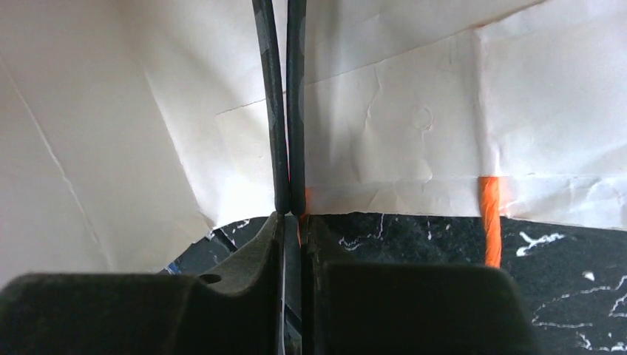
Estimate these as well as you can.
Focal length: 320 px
The depth of the spot at (586,285) is 4.3 inches.
The depth of the spot at (336,320) is 1.3 inches.
The depth of the spot at (447,135) is 4.3 inches.
The depth of the spot at (610,254) is 4.1 inches.
The depth of the spot at (526,78) is 3.7 inches.
The depth of the spot at (196,258) is 8.6 inches.
In camera coordinates, the spot at (575,293) has a depth of 4.4 inches.
The segment joining the spot at (336,320) and the spot at (526,78) has a length of 3.9 inches.
